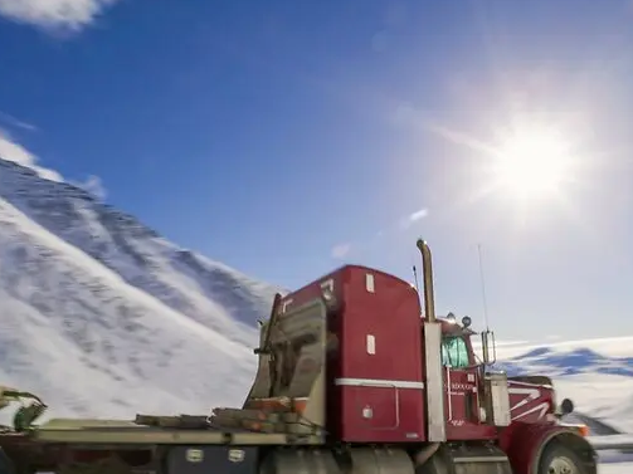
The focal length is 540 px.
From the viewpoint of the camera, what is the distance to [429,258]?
8007mm

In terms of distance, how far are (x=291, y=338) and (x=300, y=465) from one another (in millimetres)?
1946

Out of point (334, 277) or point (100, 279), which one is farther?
point (100, 279)

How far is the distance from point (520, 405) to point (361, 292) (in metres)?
3.58

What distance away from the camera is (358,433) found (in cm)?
711

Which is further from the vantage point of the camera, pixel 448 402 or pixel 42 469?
pixel 448 402

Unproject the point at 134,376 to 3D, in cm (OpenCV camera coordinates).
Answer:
(-1056, 809, 3039)

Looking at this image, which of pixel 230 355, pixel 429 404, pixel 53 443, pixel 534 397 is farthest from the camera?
pixel 230 355

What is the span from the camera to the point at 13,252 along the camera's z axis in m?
44.8

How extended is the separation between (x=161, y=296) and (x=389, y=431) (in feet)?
160

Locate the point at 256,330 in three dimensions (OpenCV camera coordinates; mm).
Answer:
(-5711, 8788, 49948)

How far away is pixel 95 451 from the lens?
610cm

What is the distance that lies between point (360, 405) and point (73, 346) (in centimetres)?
2980

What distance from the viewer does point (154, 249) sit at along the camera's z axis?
6709 cm

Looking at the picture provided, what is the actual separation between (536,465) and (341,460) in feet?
10.0

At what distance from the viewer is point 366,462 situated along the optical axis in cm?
723

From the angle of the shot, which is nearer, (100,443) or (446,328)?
(100,443)

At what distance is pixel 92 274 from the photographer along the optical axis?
4660cm

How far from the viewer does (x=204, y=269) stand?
6608cm

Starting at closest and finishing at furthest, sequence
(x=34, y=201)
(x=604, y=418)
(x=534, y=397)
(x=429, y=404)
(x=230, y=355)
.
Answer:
(x=429, y=404)
(x=534, y=397)
(x=230, y=355)
(x=604, y=418)
(x=34, y=201)

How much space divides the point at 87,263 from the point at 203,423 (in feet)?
154

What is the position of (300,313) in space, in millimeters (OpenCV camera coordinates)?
(-256, 1172, 8102)

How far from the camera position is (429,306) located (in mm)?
7948
